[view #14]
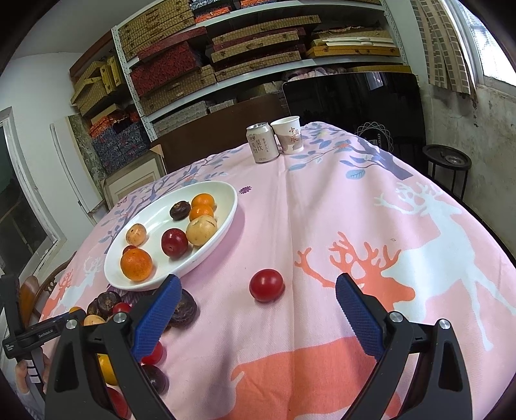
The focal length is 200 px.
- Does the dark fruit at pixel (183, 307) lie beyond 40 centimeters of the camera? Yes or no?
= No.
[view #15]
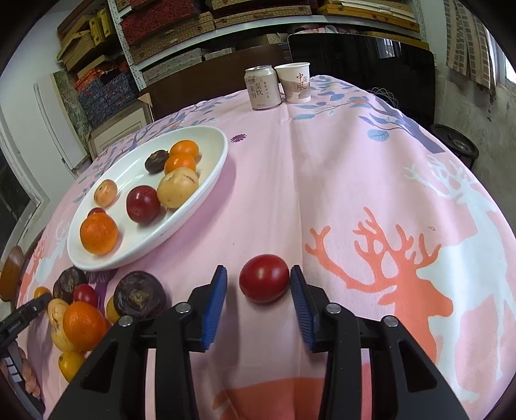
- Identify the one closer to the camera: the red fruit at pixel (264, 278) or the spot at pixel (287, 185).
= red fruit at pixel (264, 278)
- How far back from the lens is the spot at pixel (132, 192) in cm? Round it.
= 17
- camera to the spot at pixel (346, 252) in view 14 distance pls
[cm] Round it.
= 18
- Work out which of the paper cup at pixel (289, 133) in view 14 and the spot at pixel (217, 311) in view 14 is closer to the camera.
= spot at pixel (217, 311) in view 14
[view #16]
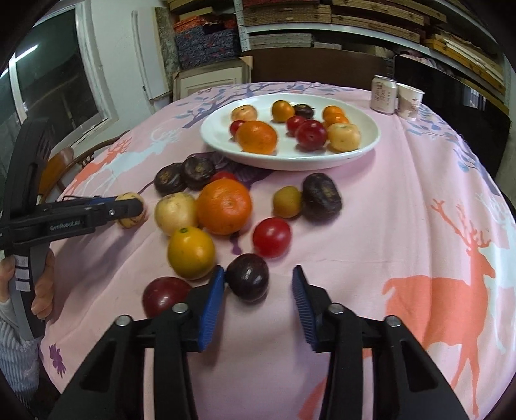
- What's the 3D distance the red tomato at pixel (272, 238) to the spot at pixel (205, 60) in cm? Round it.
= 161
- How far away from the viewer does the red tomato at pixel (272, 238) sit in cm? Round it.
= 14
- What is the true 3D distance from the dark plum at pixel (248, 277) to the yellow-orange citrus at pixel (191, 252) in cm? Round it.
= 4
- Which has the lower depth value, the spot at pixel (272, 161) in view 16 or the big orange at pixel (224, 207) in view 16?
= big orange at pixel (224, 207) in view 16
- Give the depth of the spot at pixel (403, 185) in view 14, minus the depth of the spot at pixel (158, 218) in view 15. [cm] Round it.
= 3
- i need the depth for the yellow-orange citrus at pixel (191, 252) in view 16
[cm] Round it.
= 12
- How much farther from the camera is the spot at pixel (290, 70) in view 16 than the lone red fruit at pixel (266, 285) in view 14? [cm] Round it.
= 77
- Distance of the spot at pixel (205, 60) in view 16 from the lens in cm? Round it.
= 110
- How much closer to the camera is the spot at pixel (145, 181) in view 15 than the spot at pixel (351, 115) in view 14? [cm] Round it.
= 71
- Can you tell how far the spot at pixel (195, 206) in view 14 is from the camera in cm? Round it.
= 29
